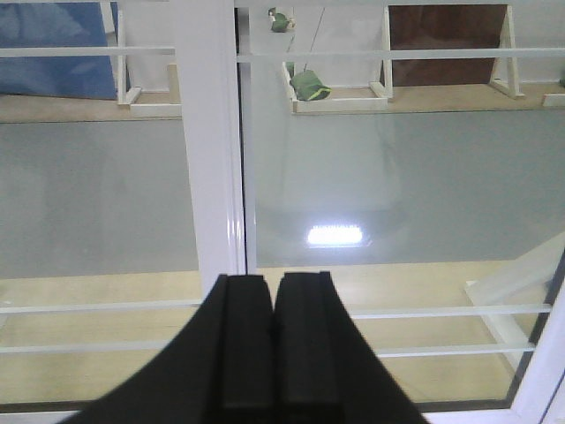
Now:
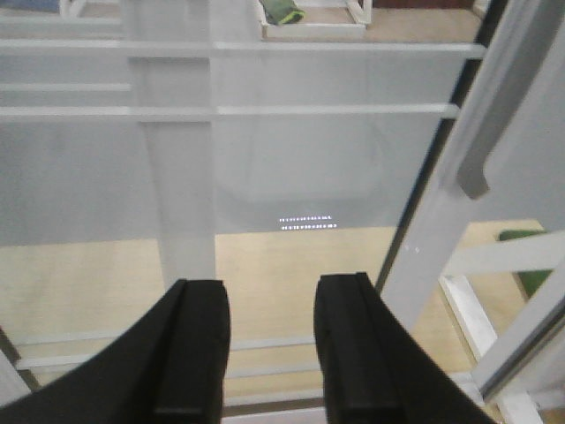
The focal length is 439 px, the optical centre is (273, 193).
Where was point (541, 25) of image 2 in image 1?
out of view
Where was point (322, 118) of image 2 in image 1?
[340, 61]
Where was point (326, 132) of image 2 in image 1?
[343, 75]
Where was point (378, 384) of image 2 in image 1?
on the gripper
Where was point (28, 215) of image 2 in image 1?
[105, 157]
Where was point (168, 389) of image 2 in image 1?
on the gripper
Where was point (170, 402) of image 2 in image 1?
on the gripper
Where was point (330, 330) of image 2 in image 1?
on the gripper
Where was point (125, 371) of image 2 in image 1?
on the gripper
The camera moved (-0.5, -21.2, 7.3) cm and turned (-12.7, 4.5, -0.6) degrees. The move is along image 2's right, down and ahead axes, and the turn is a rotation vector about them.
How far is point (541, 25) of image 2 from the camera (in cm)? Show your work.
Match in image 1: out of view, so can't triangulate
Estimated depth ≈ 39.7 cm
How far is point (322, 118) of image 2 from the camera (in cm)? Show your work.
Match in image 1: (340, 61)
Lens distortion: small
Without the rotation = (340, 61) rotated by (12.7, -4.5, 0.6) degrees = (312, -52)
Shift in y = -52 - 118 = -170 px
Pixels from centre = -52 - 193 = -245 px
Depth = (focal length × move down - pixels from centre × move ahead) / shift = (439 × (-21.2) - (-245) × 7.3) / (-170) = (-9306.8 - (-1788.5)) / (-170) = -7518.3 / (-170) = 44.2 cm
